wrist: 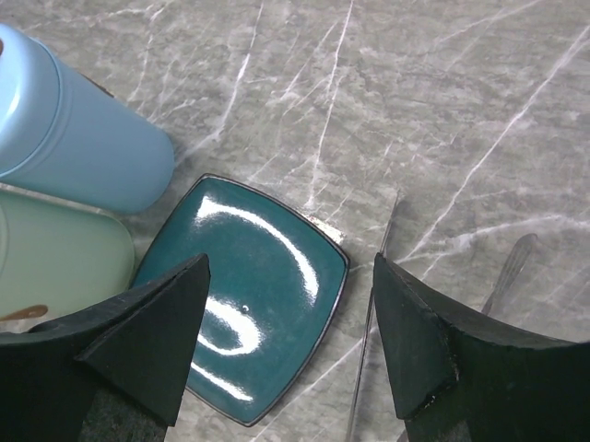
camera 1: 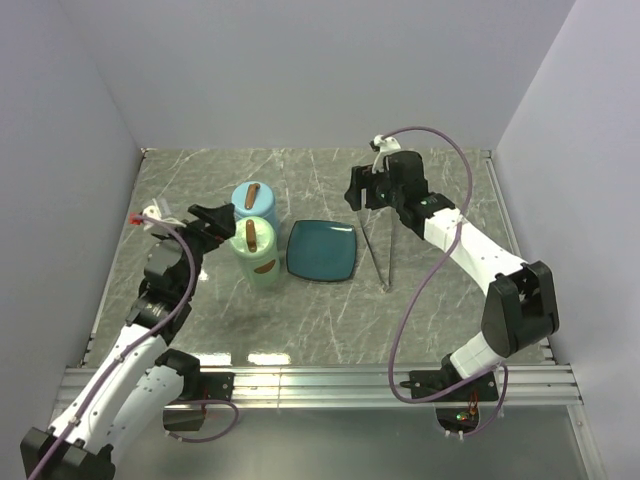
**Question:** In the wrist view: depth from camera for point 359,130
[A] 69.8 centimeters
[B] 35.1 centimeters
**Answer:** B

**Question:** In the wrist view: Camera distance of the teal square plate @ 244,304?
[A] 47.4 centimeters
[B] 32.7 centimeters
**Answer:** B

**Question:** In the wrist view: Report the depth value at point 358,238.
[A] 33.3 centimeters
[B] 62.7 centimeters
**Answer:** A

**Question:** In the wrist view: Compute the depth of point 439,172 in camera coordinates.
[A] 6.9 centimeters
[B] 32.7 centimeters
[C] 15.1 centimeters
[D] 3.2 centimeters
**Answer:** B

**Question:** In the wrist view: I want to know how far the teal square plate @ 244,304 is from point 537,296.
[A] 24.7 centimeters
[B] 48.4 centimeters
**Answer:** A

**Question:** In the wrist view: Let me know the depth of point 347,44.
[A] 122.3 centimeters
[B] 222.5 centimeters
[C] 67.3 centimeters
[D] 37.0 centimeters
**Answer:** D

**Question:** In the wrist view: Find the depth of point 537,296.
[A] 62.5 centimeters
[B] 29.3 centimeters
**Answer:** B

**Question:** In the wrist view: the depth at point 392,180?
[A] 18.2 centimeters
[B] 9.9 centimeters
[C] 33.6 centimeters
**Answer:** C

